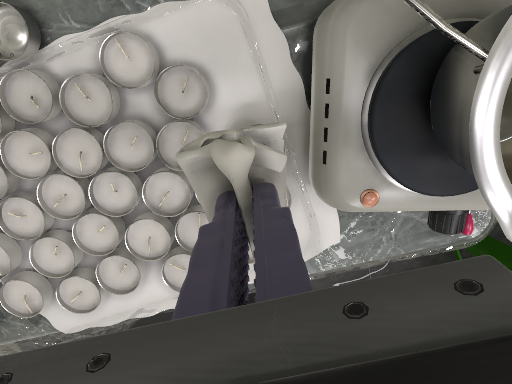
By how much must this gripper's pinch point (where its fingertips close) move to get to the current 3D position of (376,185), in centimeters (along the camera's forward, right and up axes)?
(4.0, 7.9, 1.2)

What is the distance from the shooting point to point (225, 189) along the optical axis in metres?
0.185

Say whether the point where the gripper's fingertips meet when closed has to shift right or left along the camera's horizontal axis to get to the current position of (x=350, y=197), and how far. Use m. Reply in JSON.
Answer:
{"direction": "right", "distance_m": 0.063}

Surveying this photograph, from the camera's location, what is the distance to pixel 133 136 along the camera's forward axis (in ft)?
0.856

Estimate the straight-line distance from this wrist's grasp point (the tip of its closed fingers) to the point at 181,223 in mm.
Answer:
113

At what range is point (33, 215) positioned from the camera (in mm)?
279

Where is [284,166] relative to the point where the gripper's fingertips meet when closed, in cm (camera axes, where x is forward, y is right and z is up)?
(0.4, 1.8, 2.2)

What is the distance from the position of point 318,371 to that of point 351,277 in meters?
1.246

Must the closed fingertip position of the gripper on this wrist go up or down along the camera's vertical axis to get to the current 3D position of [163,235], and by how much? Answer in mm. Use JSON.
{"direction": "down", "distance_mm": 26}

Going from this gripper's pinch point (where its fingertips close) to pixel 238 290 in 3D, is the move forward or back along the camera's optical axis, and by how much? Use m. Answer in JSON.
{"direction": "back", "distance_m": 0.072}

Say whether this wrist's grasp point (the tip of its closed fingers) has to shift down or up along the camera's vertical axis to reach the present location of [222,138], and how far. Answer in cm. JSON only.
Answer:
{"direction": "up", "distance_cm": 3.4}

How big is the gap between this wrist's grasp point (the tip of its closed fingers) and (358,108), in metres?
0.089

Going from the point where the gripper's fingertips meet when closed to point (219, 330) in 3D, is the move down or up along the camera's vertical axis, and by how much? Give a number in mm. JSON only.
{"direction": "down", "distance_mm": 19}

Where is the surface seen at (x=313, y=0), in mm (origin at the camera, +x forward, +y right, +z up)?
(244, 40, 132)

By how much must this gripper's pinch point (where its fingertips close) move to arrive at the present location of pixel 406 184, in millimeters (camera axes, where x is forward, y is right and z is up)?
(27, 93, 13)

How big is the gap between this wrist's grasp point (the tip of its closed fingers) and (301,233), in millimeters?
123

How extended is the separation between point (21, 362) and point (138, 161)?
204 mm

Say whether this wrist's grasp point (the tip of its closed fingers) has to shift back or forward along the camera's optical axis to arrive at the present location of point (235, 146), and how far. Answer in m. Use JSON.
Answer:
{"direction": "back", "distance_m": 0.033}

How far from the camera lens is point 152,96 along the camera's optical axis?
263mm

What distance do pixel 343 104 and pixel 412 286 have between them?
0.523 feet
